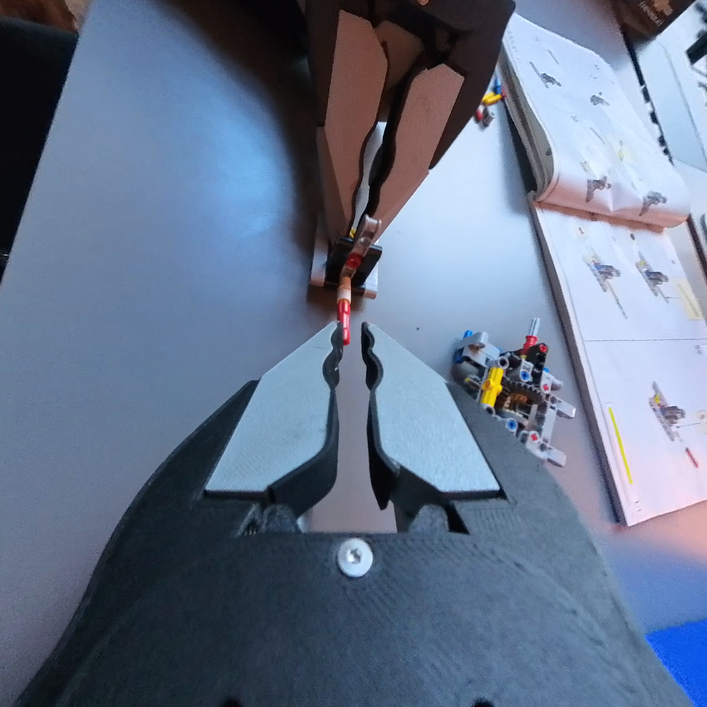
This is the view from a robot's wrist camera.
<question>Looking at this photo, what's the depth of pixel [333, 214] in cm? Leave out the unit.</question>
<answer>16.3</answer>
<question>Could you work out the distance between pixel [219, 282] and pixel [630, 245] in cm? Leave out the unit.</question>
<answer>37.7</answer>
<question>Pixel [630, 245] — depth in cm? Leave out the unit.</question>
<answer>29.2</answer>
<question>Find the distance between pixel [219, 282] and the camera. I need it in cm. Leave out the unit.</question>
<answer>16.1</answer>
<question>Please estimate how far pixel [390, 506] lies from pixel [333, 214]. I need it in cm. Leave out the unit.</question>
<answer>16.2</answer>
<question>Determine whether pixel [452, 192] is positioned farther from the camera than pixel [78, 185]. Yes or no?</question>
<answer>Yes.</answer>
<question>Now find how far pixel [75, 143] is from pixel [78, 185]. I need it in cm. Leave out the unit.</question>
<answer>2.6</answer>
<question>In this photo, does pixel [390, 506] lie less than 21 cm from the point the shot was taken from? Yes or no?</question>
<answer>Yes.</answer>
